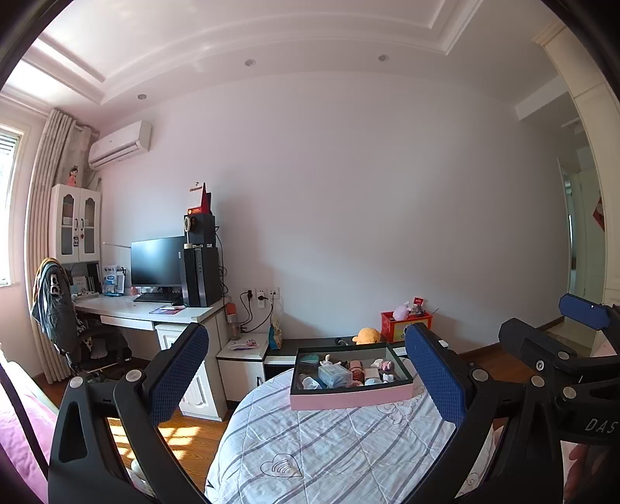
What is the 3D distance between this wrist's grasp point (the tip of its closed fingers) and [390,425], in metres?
0.424

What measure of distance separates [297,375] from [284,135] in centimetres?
165.7

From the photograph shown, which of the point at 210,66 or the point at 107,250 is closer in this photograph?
the point at 210,66

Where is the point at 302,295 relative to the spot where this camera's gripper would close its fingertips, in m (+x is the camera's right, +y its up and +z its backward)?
(-0.016, -0.248, -1.538)

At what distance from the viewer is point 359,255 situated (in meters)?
1.656

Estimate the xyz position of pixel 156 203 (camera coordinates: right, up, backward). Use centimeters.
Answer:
(-125.2, 43.6, -170.4)

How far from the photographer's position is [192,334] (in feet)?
0.312

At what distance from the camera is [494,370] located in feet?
4.375

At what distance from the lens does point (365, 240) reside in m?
1.654

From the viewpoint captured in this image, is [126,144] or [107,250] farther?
[107,250]

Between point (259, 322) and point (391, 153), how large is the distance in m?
1.625

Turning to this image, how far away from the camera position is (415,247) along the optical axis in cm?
164.5

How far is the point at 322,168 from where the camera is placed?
166.2 cm

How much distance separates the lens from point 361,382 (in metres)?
0.518

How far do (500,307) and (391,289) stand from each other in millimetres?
1208

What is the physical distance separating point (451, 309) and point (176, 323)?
6.410 feet

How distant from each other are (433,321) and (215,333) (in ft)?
5.230

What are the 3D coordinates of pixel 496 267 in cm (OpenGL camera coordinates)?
(169.6, -10.9, -162.1)

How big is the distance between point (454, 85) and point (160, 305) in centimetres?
322.3

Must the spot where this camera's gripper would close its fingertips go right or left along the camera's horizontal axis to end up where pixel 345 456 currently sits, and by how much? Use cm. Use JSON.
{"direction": "right", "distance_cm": 7.0}

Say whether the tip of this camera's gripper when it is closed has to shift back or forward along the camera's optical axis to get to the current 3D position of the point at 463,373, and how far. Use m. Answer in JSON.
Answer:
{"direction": "back", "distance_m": 0.063}

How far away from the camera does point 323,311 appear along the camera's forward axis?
166.6 centimetres

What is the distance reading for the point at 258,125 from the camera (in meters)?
1.674

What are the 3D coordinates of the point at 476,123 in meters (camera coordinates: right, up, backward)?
(1.663, 1.283, -1.611)

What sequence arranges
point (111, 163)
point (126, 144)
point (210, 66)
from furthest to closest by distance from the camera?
1. point (111, 163)
2. point (126, 144)
3. point (210, 66)

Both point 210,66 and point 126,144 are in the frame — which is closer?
point 210,66

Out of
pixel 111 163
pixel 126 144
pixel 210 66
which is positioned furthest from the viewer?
pixel 111 163
